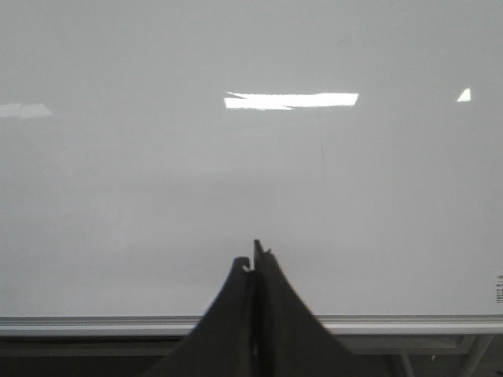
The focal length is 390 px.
Measured from the fingertips in the gripper frame, the small label at pixel (499, 290) lies 225 mm right, 150 mm down and 203 mm forward.
The off-center distance of the board at pixel (251, 196) from the gripper centerline is 2 mm left.
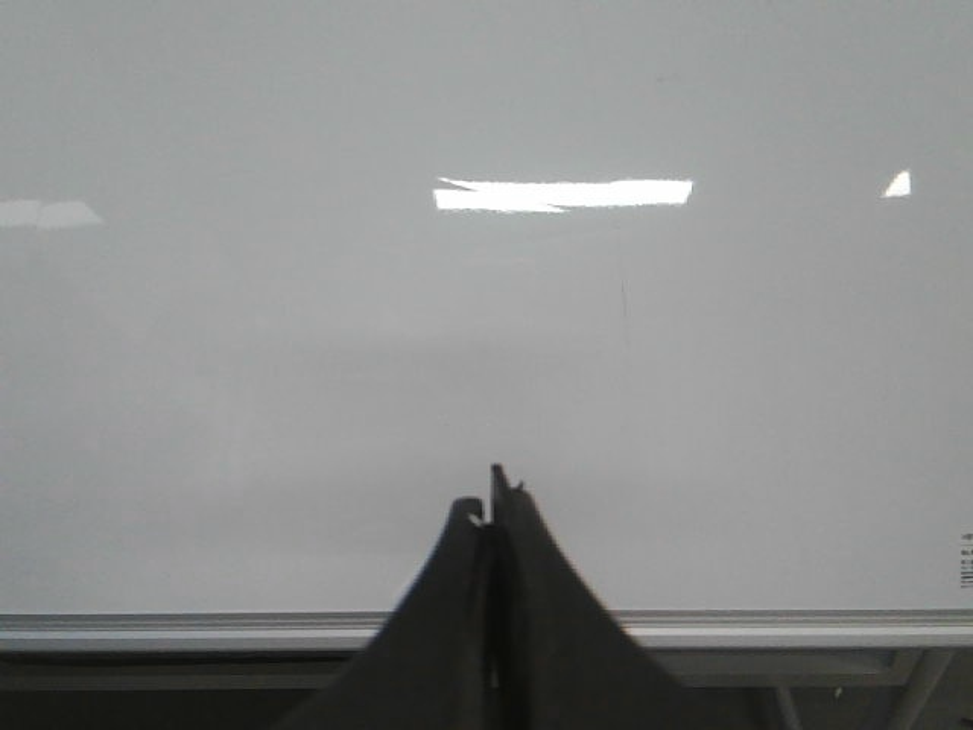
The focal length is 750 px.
Measured from the fingertips in the gripper frame, the rail at pixel (184, 628) lies 154 mm left, 195 mm down and 208 mm forward.
The off-center distance of the small label at pixel (966, 560) from the gripper centerline is 225 mm right.
